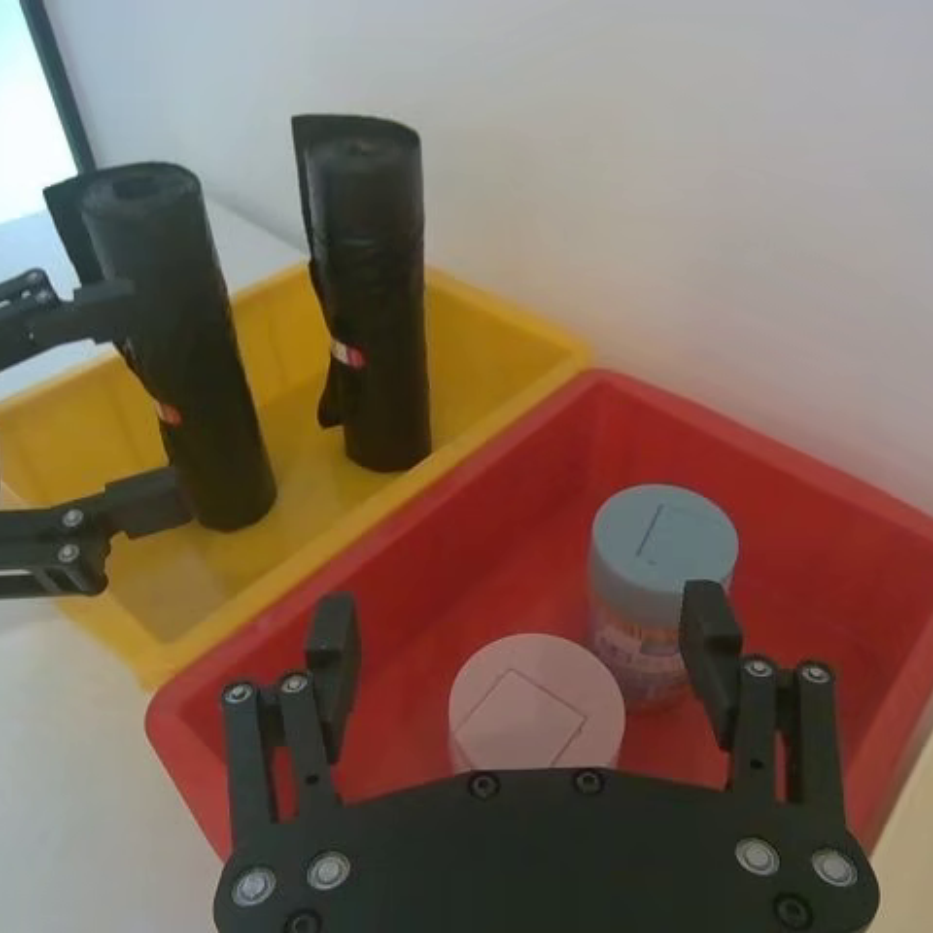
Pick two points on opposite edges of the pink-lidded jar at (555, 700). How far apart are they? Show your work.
True size ≈ 4.8 cm
Endpoints: (450, 703), (623, 699)
Size in pixels = √((623 - 450)² + (703 - 699)²) = 173 px
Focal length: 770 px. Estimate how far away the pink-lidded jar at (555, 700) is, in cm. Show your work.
Distance = focal length × true size / size in pixels = 770 × 4.8 / 173 = 21.4 cm
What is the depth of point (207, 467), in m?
0.333
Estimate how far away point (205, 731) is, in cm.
23.0
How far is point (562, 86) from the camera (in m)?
0.356
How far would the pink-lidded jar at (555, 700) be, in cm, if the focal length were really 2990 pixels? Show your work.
Distance = focal length × true size / size in pixels = 2990 × 4.8 / 173 = 83.0 cm
